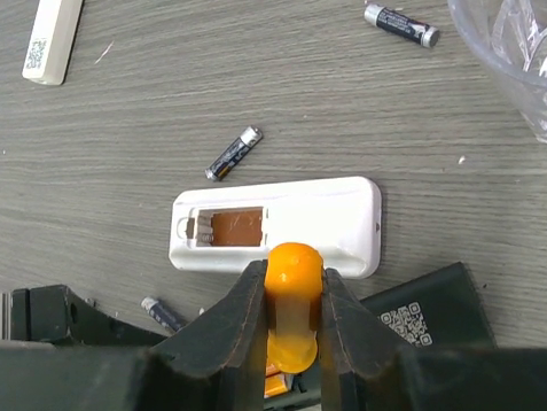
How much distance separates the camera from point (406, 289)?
7.64 inches

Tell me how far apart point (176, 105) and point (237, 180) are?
0.085m

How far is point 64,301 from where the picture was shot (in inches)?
6.43

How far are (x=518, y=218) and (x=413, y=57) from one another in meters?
0.096

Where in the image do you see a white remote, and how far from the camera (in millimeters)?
(278,225), 231 millimeters

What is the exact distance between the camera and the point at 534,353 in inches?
1.26

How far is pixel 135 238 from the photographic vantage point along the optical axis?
0.321 meters

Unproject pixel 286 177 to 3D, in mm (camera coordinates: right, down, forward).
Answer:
(7, -16, 256)

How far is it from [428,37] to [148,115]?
0.678 feet

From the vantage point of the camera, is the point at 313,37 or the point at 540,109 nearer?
the point at 540,109

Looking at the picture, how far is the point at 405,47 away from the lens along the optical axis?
0.229 meters

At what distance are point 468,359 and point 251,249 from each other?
0.675ft

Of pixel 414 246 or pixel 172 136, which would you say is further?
pixel 172 136

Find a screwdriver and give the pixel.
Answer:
(295, 271)

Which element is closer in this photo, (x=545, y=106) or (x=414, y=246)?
(x=545, y=106)

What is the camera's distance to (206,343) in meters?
0.080

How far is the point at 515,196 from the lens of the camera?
0.187 meters

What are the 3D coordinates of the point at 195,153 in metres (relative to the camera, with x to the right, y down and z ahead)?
(-0.051, -0.034, 0.302)

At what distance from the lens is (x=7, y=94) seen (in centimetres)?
47.0
